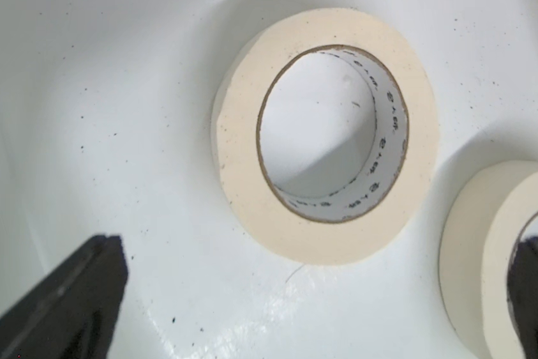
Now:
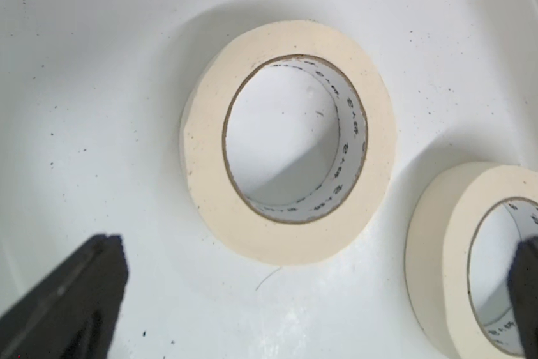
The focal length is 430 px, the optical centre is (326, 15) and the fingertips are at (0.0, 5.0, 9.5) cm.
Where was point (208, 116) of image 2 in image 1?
[242, 108]
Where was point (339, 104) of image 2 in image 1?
[377, 95]
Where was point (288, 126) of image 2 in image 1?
[323, 117]
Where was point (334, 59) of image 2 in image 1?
[375, 51]
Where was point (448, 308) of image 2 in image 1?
[486, 314]
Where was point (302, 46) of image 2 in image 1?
[342, 36]
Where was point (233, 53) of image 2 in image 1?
[269, 41]
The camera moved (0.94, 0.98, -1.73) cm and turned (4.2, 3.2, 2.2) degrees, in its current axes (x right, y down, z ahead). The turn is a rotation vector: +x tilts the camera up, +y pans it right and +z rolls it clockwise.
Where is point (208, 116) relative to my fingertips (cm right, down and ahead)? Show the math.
In image 1: (242, 108)
Lens distortion: small
With the camera's turn undone = (242, 108) rotated by (-4.2, -3.2, -2.2) degrees = (219, 147)
Disparity in y = 147 − 116 = 31 px
Pixels from centre = 147 − 15 = 132 px
Depth = (focal length × move down − pixels from centre × move ahead) ÷ disparity = (430 × 0.98 − 132 × (-1.73)) ÷ 31 = (421.4 − (-228.36)) ÷ 31 = 649.76 ÷ 31 = 21.0 cm
Right of the camera ≈ -5.7 cm
Down from the camera ≈ 4.6 cm
Offset = (right, down, depth) − fingertips = (-5.7, 4.6, 21.0) − (0.0, 5.0, 9.5) = (-5.7, -0.4, 11.5) cm
Would closing now pinch that exact spot? no
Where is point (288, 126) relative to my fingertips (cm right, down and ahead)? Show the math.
In image 1: (323, 117)
Lens distortion: small
With the camera's turn undone = (323, 117) rotated by (-4.2, -3.2, -2.2) degrees = (303, 152)
Disparity in y = 152 − 126 = 26 px
Pixels from centre = 152 − 15 = 137 px
Depth = (focal length × move down − pixels from centre × move ahead) ÷ disparity = (430 × 0.98 − 137 × (-1.73)) ÷ 26 = (421.4 − (-237.01)) ÷ 26 = 658.41 ÷ 26 = 25.3 cm
Right of the camera ≈ -2.2 cm
Down from the camera ≈ 6.1 cm
Offset = (right, down, depth) − fingertips = (-2.2, 6.1, 25.3) − (0.0, 5.0, 9.5) = (-2.2, 1.1, 15.8) cm
Would closing now pinch that exact spot? no
